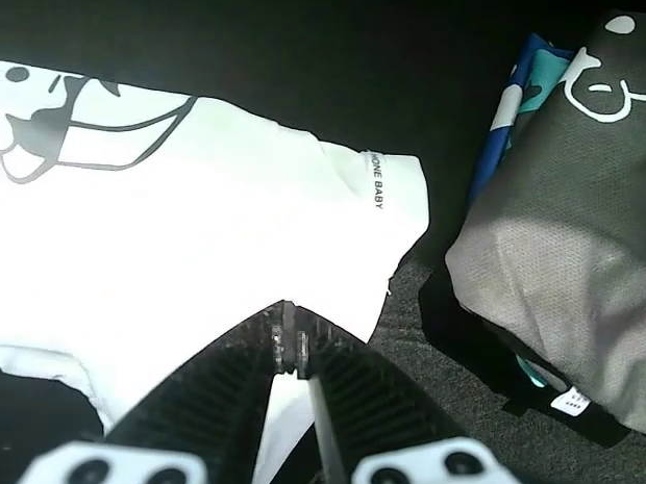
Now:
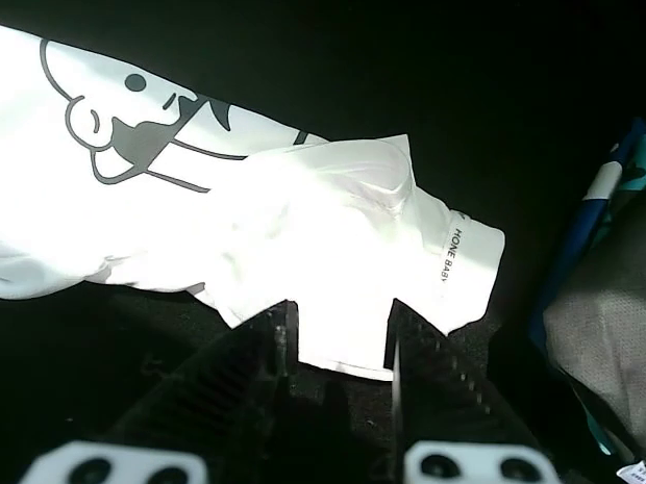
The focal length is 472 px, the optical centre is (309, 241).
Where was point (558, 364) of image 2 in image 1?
[461, 303]
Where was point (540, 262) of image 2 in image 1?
[457, 202]
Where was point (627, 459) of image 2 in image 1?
[560, 388]
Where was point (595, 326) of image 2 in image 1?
[492, 256]
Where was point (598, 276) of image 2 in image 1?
[493, 205]
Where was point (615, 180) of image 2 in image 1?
[516, 104]
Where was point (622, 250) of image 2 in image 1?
[515, 173]
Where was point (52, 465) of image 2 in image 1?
on the gripper
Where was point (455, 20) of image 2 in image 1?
out of view
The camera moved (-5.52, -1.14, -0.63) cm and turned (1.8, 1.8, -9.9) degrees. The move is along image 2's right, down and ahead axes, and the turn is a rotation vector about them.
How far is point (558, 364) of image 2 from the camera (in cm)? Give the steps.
Same point in image 1: (461, 303)
Lens distortion: small
Without the rotation = (461, 303) rotated by (-1.8, -1.8, 9.9) degrees = (432, 341)
Shift in x = 432 - 558 = -126 px
Pixels from centre = 432 - 309 = 123 px
Depth = (focal length * move right - pixels from centre * move ahead) / shift = (472 * (-5.52) - 123 * (-0.63)) / (-126) = (-2605.44 - (-77.49)) / (-126) = -2527.95 / (-126) = 20.1 cm
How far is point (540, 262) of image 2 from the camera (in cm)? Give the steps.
Same point in image 1: (457, 202)
Lens distortion: small
Without the rotation = (457, 202) rotated by (-1.8, -1.8, 9.9) degrees = (444, 242)
Shift in x = 444 - 540 = -96 px
Pixels from centre = 444 - 309 = 135 px
Depth = (focal length * move right - pixels from centre * move ahead) / shift = (472 * (-5.52) - 135 * (-0.63)) / (-96) = (-2605.44 - (-85.05)) / (-96) = -2520.39 / (-96) = 26.3 cm
